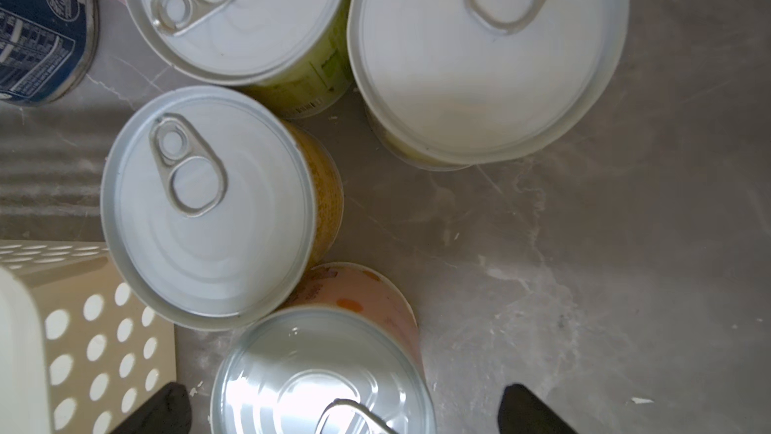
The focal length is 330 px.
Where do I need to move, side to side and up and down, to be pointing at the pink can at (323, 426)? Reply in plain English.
Shift it 5 mm to the left and 21 mm down.
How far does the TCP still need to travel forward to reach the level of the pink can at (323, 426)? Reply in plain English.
Around 7 mm forward.
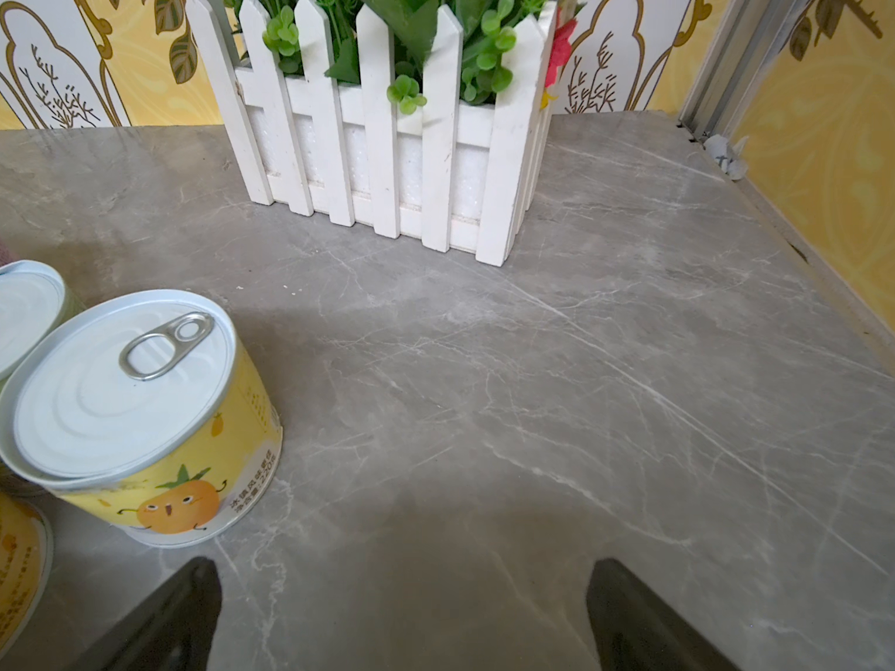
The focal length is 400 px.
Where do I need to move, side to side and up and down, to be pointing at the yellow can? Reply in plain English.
Shift it 87 mm to the left and 12 mm up.
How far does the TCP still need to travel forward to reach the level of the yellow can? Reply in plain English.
Around 47 mm forward.
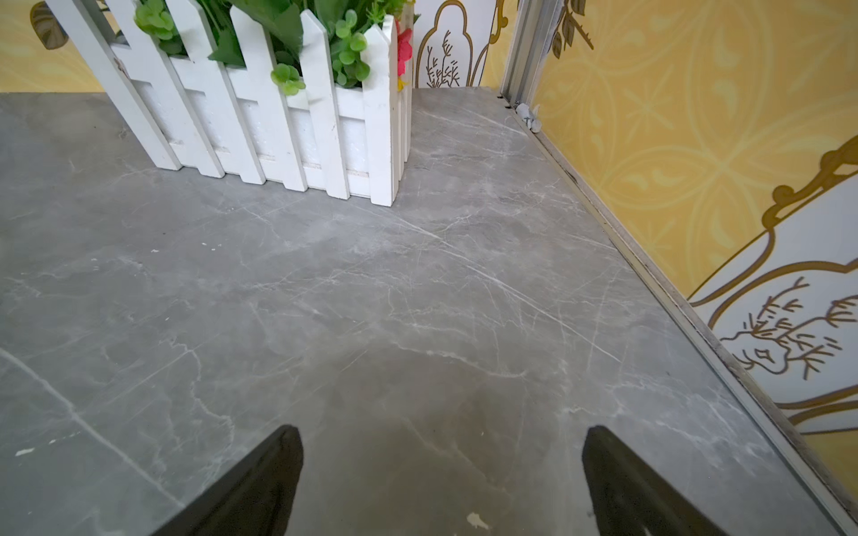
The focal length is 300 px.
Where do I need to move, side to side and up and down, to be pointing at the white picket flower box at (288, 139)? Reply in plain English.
Shift it 115 mm to the left and 69 mm up.
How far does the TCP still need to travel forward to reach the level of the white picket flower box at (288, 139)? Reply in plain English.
Around 181 mm forward.
